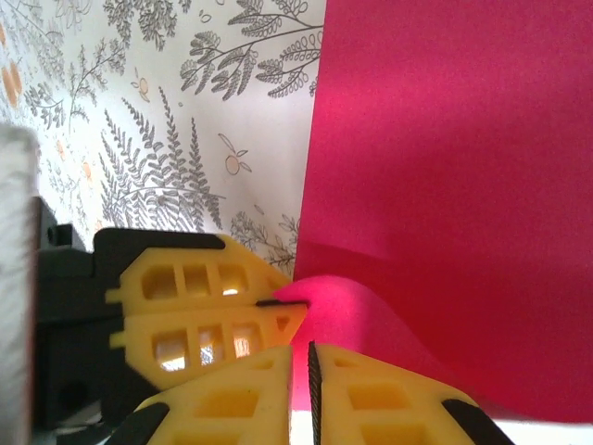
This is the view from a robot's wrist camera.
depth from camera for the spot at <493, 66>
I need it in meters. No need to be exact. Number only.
0.07
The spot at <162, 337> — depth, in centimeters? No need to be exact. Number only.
10
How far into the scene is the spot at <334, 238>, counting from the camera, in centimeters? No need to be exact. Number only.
12
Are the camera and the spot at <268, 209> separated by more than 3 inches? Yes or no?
yes
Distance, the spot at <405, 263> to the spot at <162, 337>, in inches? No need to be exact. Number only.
3
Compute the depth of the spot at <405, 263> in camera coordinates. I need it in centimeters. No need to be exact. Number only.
10
